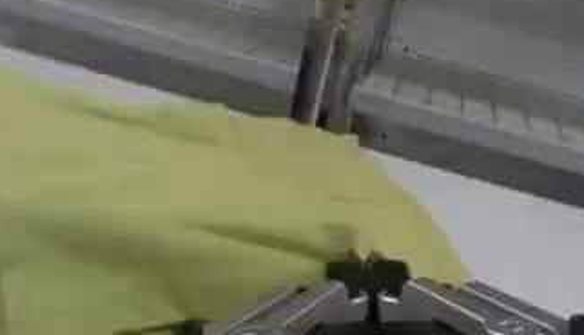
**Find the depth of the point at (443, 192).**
Maybe 46.7 cm.

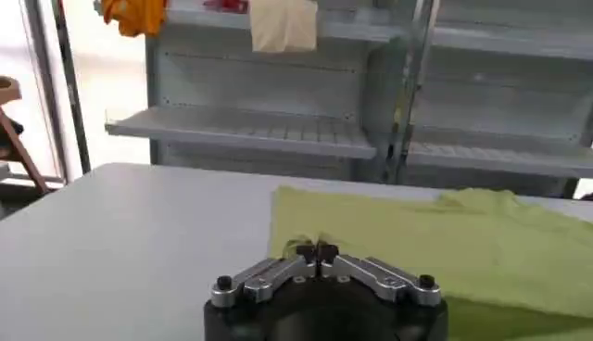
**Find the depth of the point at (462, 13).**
Maybe 121.0 cm.

